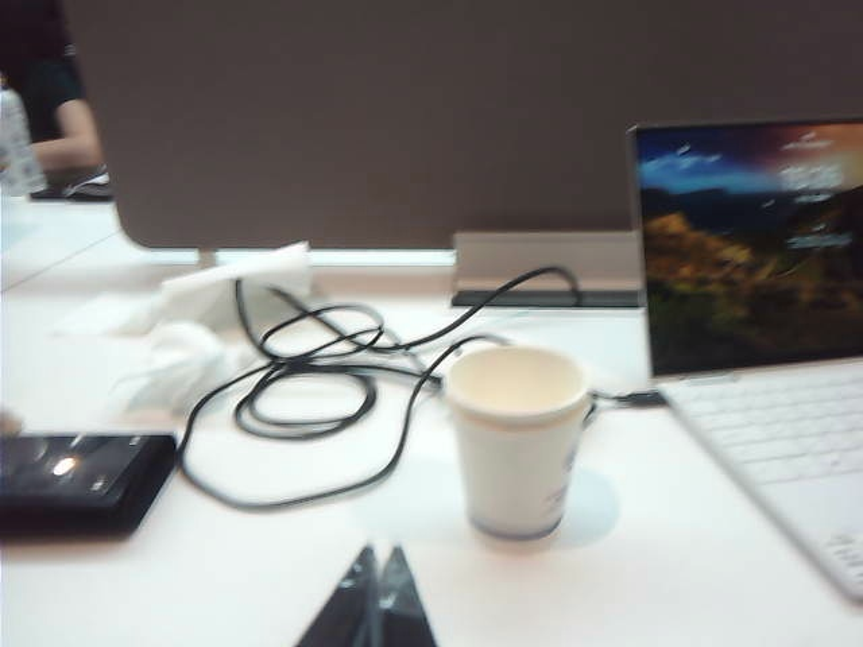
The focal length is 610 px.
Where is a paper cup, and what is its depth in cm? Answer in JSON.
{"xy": [518, 437], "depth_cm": 28.4}
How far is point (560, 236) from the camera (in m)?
0.69
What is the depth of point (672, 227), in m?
0.47
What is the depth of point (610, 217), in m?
0.70
